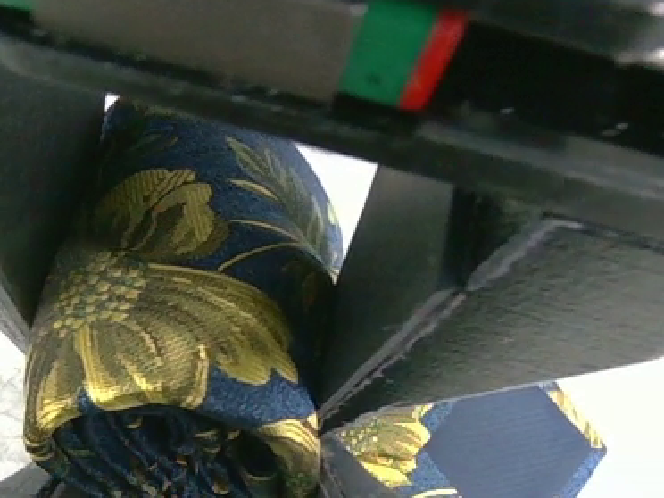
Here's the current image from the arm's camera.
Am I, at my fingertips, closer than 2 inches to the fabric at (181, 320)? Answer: No.
